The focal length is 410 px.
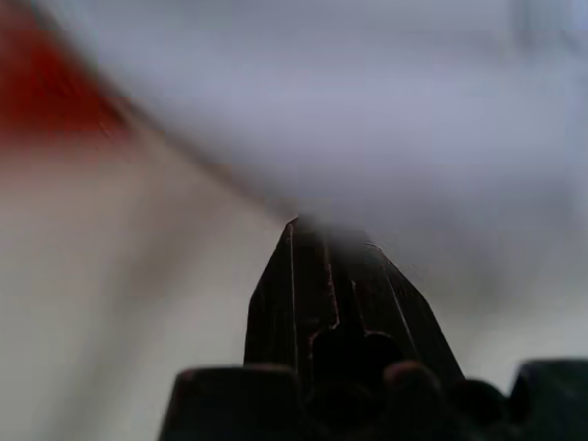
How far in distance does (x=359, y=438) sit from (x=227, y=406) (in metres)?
0.018

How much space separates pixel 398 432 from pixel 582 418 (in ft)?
0.073

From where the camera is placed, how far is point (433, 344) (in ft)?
0.209

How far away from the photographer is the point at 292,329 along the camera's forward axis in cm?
6.2

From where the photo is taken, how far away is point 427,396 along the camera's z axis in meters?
0.063

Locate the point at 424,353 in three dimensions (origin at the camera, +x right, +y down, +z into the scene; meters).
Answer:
(0.020, 0.020, 0.063)

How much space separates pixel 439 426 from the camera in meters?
0.057

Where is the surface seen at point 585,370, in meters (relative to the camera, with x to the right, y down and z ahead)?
(0.040, 0.021, 0.057)

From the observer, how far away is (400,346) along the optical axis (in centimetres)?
6.5

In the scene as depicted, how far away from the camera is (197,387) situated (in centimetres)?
5.2

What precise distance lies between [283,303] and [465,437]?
0.031 metres

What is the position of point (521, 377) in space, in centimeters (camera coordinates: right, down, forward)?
(3.1, 2.2, 5.7)

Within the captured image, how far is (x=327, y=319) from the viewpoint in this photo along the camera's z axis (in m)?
0.066

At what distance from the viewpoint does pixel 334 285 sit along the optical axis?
0.233 ft

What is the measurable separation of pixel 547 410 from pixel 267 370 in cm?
3.7

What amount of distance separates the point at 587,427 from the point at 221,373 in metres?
0.046

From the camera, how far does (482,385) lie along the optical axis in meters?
0.063
